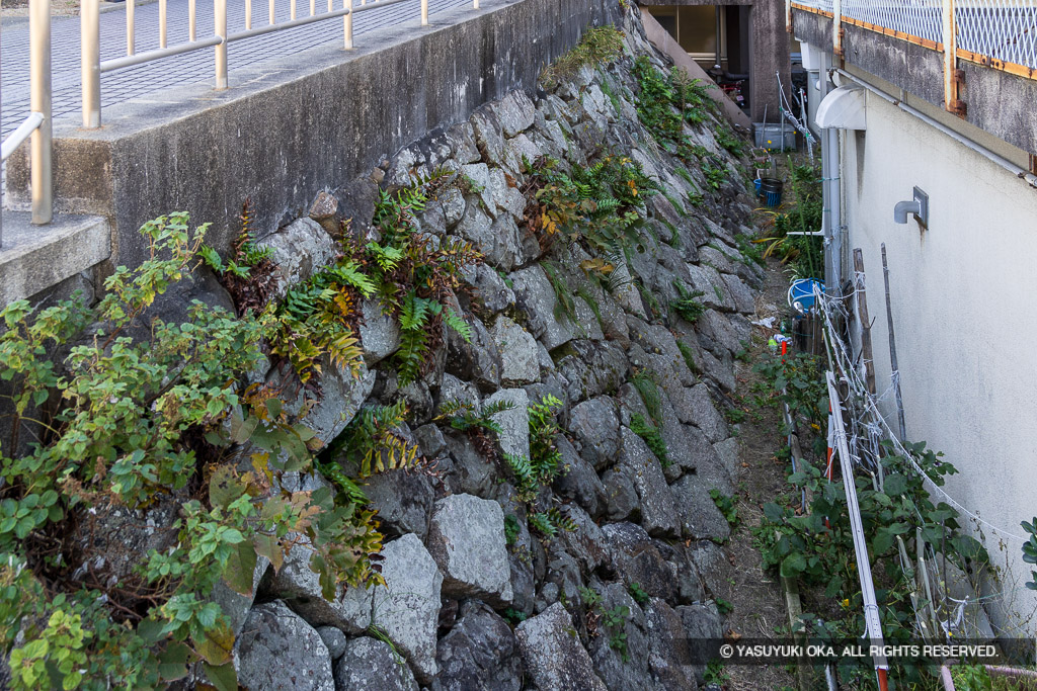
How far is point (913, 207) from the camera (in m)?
6.68
